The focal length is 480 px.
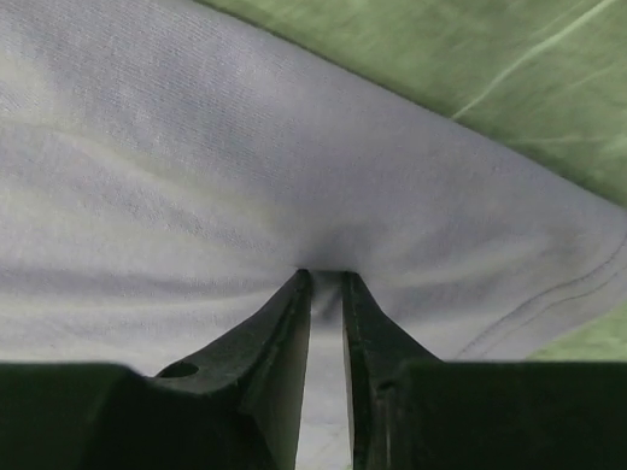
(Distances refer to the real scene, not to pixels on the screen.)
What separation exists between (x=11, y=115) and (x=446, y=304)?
0.134 meters

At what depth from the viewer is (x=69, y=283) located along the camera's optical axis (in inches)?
5.34

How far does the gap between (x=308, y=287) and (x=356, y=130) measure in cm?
4.7

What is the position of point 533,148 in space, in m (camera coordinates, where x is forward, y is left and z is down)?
(0.126, -0.061, -0.024)

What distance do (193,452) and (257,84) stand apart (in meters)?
0.078

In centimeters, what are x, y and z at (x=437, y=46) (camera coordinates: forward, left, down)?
(10.5, -2.8, -4.3)

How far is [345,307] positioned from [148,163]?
0.059 m

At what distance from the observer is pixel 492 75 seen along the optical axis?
11.1cm

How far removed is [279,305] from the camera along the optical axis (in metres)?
0.112

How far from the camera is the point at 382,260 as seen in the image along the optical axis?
0.143 m

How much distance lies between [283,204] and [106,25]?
0.186 feet

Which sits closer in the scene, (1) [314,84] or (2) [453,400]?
(2) [453,400]

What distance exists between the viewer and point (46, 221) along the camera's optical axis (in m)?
0.121

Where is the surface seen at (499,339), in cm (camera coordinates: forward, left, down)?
(17.8, -7.2, 4.0)

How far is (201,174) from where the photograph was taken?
4.62 inches

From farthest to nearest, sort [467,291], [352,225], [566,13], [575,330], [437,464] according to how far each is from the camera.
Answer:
[575,330] > [467,291] > [352,225] > [566,13] > [437,464]

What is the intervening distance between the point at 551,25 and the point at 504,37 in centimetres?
1.1

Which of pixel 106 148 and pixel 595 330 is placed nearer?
pixel 106 148

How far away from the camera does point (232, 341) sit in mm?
91

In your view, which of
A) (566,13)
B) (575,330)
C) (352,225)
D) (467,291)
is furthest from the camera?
(575,330)

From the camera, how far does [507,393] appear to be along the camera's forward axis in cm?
3.2

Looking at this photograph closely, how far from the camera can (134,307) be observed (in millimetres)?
146

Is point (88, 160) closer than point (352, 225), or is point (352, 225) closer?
point (88, 160)
